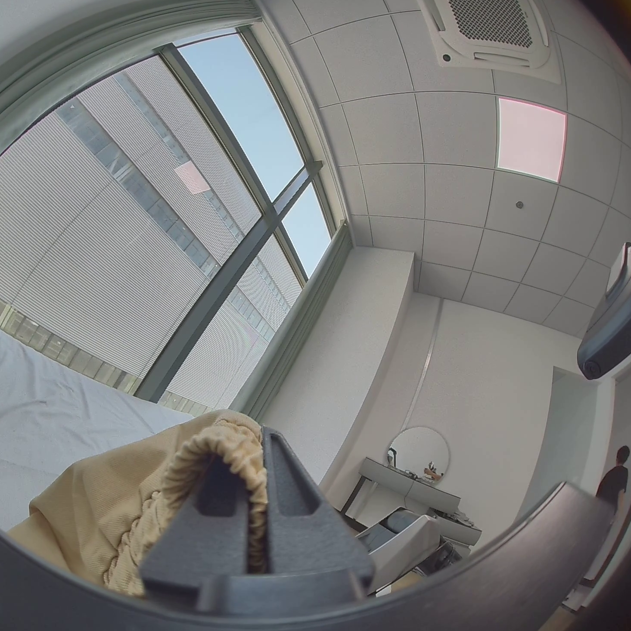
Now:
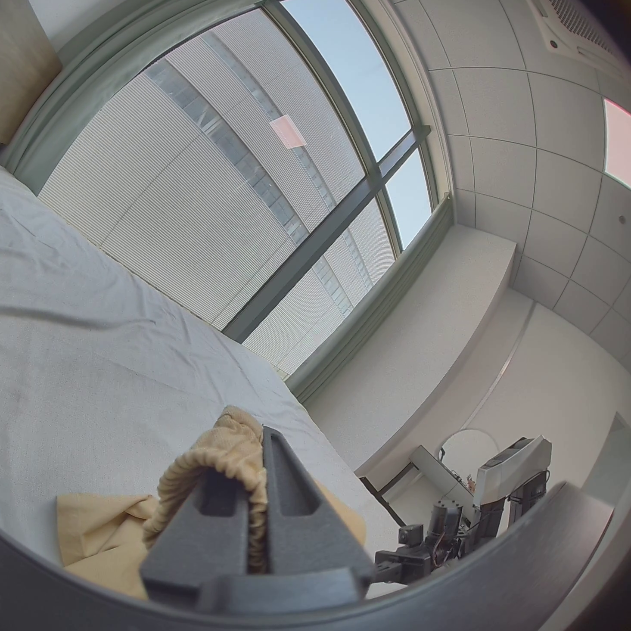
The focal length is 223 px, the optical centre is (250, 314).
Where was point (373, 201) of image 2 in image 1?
[272, 238]
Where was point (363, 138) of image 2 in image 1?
[256, 181]
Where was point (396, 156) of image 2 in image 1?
[291, 193]
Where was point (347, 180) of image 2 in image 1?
[249, 220]
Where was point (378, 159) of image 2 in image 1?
[273, 199]
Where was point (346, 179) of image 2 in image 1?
[249, 219]
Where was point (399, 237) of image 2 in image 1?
[301, 267]
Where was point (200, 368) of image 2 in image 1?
[100, 445]
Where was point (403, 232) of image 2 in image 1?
[305, 262]
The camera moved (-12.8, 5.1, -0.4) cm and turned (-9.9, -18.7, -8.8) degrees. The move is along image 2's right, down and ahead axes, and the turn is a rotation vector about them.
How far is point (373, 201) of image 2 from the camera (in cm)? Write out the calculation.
In image 1: (272, 238)
Lens distortion: too large to triangulate
Depth ≈ 154.8 cm
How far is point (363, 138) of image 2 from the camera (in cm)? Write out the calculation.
In image 1: (256, 181)
Lens distortion: too large to triangulate
Depth ≈ 122.5 cm
